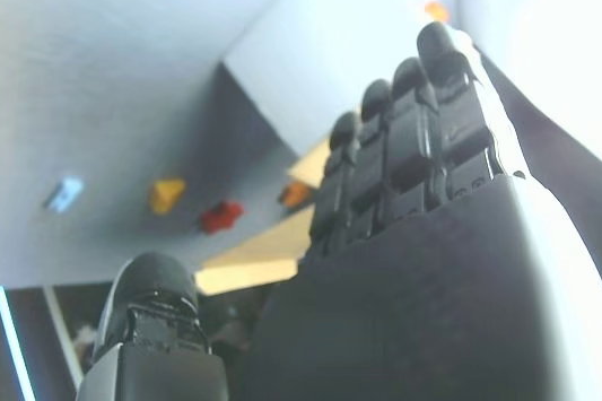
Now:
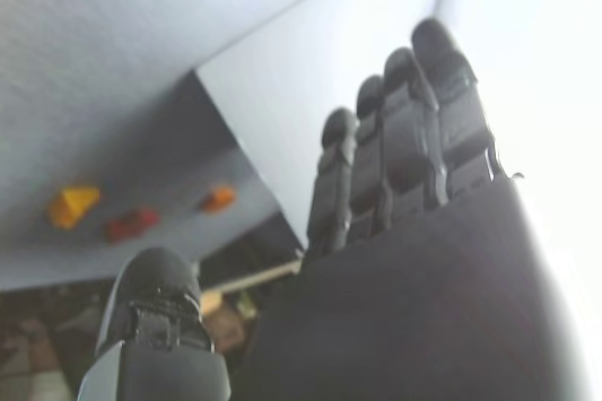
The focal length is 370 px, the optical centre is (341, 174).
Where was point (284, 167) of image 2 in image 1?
[295, 120]
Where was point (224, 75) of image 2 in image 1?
[243, 56]
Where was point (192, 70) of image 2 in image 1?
[221, 60]
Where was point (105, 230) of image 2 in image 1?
[202, 222]
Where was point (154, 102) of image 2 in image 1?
[200, 94]
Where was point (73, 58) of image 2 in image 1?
[125, 62]
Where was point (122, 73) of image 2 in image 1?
[166, 71]
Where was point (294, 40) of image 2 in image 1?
[293, 11]
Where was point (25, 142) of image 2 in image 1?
[112, 139]
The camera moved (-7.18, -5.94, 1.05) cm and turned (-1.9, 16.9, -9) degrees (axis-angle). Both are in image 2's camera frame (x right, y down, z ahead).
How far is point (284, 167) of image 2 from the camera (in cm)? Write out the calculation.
Match in image 1: (295, 120)
Lens distortion: small
With the camera's turn undone = (295, 120) rotated by (1.9, -16.9, 9) degrees = (188, 86)
Shift in x = 188 - 284 = -96 px
Pixels from centre = 188 - 341 = -153 px
Depth = (focal length * move right - pixels from centre * move ahead) / shift = (370 * (-7.18) - (-153) * 1.05) / (-96) = (-2656.6 - (-160.65)) / (-96) = -2495.95 / (-96) = 26.0 cm
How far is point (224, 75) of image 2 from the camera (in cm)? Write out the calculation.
Match in image 1: (243, 56)
Lens distortion: small
With the camera's turn undone = (243, 56) rotated by (1.9, -16.9, 9) degrees = (136, 1)
Shift in x = 136 - 224 = -88 px
Pixels from centre = 136 - 341 = -205 px
Depth = (focal length * move right - pixels from centre * move ahead) / shift = (370 * (-7.18) - (-205) * 1.05) / (-88) = (-2656.6 - (-215.25)) / (-88) = -2441.35 / (-88) = 27.7 cm
